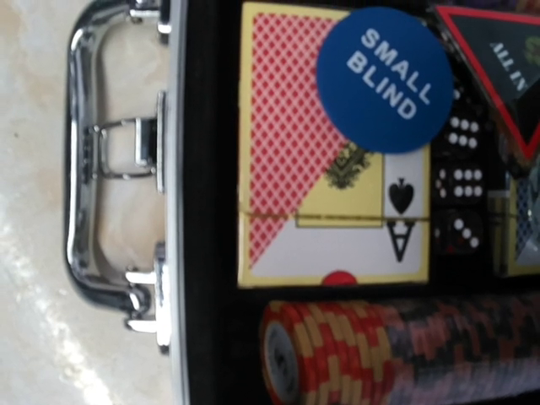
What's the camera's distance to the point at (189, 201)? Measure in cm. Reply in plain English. 12.1 cm from the camera.
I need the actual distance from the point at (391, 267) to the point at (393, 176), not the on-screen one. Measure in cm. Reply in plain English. I get 3.0 cm.
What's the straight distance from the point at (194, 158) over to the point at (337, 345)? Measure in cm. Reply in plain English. About 6.7 cm.
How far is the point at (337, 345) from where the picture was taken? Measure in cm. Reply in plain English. Roughly 11.9 cm from the viewpoint.
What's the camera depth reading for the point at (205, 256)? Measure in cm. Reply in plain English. 12.1 cm from the camera.
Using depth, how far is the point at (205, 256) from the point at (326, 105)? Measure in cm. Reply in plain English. Just about 5.8 cm.
